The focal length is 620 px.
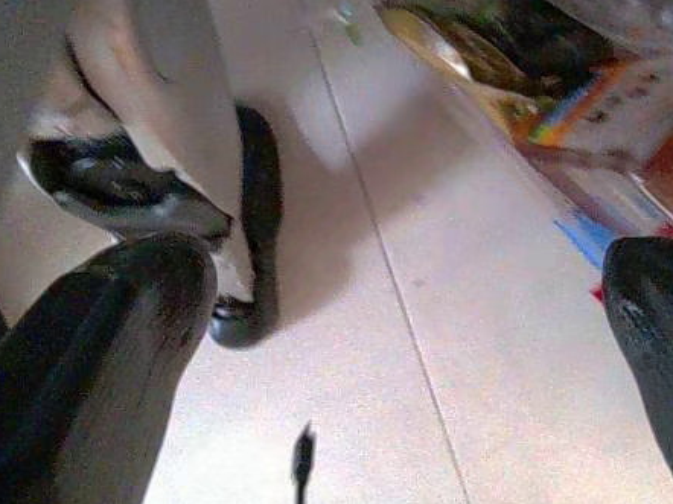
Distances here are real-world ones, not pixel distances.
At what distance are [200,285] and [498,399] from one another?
52.9cm

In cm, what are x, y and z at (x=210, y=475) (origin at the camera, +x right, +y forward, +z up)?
(-11.8, 61.2, -21.2)

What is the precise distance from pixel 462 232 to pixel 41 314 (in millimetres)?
513

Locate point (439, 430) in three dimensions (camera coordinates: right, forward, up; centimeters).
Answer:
(9.8, 59.0, -16.8)

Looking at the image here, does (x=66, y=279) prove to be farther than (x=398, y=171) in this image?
No

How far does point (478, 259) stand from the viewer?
0.565 m

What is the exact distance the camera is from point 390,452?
597mm

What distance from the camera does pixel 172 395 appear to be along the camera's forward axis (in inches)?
3.77

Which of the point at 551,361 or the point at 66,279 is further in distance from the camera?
the point at 551,361

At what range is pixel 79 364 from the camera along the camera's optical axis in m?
0.067

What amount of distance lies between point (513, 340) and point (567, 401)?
78mm

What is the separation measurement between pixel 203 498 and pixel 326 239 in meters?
0.276

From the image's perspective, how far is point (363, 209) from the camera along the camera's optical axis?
22.35 inches

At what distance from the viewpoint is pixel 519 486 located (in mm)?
593

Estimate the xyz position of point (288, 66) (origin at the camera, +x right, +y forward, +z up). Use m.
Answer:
(-0.043, 0.553, 0.168)

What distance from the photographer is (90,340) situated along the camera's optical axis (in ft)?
0.230

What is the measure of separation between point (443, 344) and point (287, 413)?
0.530 feet

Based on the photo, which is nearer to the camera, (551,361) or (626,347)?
(626,347)

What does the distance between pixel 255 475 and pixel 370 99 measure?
0.371 m

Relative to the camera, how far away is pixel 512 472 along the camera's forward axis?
1.941 feet

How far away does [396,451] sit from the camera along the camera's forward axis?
23.48 inches
